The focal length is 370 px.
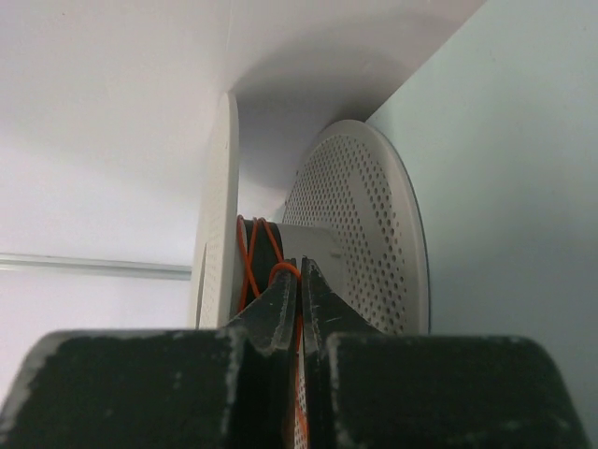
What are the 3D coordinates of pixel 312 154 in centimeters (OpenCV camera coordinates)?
(0.6, -4.8, 24.2)

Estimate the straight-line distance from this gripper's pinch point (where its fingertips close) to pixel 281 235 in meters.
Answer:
0.043

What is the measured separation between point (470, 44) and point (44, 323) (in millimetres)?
861

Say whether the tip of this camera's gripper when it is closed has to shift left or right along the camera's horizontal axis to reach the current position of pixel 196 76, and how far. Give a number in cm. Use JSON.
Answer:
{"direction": "left", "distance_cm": 4.9}

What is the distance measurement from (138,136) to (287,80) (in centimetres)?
11.3

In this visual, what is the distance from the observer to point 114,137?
0.233m

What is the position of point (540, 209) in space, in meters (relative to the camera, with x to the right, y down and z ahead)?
(0.056, -0.004, 0.086)

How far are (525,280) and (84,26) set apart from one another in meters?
0.179

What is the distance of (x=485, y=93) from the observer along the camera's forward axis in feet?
0.353

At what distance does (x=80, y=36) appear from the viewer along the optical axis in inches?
5.90

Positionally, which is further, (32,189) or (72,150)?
(32,189)

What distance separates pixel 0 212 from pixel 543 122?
525mm

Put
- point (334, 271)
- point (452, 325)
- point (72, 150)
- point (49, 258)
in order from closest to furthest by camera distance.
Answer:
point (452, 325) → point (334, 271) → point (72, 150) → point (49, 258)

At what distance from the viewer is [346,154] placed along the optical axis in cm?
19.3

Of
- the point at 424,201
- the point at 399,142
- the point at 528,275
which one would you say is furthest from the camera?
the point at 399,142

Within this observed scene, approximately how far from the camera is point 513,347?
0.110 feet

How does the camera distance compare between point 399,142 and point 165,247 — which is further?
point 165,247

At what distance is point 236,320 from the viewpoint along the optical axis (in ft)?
0.284

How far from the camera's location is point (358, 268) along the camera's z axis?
0.167 m

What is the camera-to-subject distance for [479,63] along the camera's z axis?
111 millimetres

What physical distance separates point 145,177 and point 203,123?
0.110 m

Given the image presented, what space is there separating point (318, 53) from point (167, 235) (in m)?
0.404

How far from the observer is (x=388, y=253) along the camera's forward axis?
144 millimetres

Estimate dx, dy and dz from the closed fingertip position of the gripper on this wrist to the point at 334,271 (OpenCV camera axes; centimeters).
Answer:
(1.7, 0.5, 3.3)

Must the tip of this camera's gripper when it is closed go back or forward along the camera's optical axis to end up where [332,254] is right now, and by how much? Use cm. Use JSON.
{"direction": "forward", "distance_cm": 3.8}

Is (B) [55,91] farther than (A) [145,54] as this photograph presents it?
Yes

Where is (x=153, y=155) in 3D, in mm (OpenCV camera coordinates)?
(-105, -50, 255)
